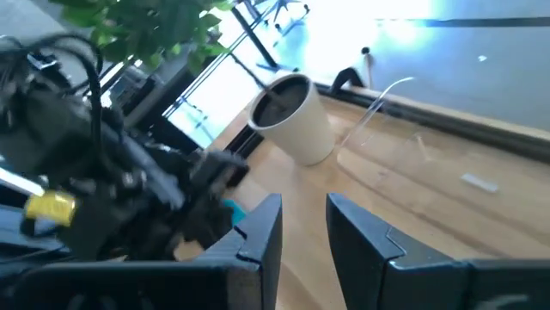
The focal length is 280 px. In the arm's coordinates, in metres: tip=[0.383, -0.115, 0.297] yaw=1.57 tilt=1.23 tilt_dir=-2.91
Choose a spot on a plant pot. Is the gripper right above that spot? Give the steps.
Plant pot: pixel (295, 116)
Spot straight below the gripper: below the image
Gap right in the image ~ -0.083 m
Gap up in the image ~ 0.295 m
Image right, in the arm's axes = (cos(yaw), sin(yaw)) = (cos(1.57), sin(1.57)) = (0.001, 1.000)
Image up, in the arm's axes = (-sin(yaw), cos(yaw)) = (-1.000, 0.001)
Move = gap right * image right + gap up * image up = -0.083 * (0.001, 1.000) + 0.295 * (-1.000, 0.001) = (-0.295, -0.083) m
Target = tip + move = (0.383, -0.115) + (-0.295, -0.083) = (0.088, -0.198) m
Length of the move = sqrt((-0.295)**2 + (-0.083)**2) = 0.306 m
Lined up (within 0.02 m)? 0.306 >= 0.02, so no
